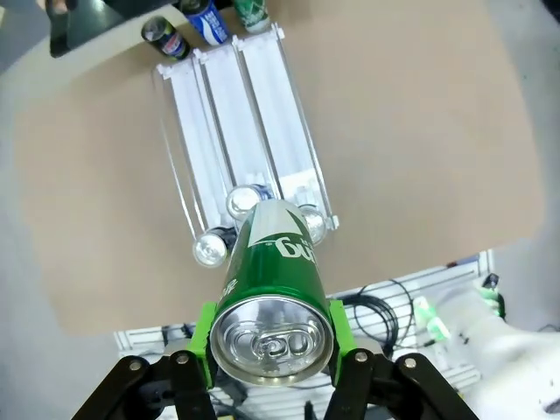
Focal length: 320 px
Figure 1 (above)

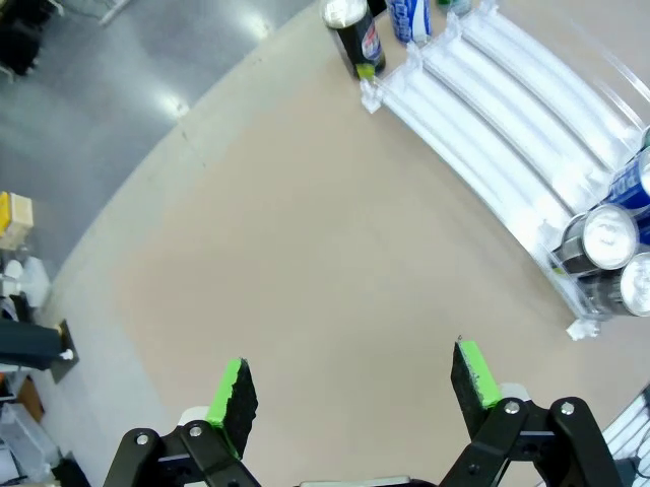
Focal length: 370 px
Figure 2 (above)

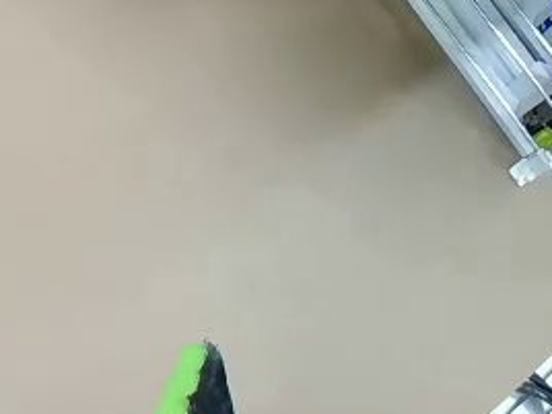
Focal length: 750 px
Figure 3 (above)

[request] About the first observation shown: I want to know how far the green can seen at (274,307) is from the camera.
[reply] Maybe 0.117 metres.
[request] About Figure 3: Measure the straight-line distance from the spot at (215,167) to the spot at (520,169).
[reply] Around 0.243 metres, point to point.
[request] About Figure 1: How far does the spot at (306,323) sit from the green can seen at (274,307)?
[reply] About 0.014 metres.
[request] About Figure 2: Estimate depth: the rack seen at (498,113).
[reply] The rack seen at (498,113) sits about 0.381 metres away.
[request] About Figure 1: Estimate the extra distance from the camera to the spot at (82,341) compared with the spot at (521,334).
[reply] Just about 1.248 metres.
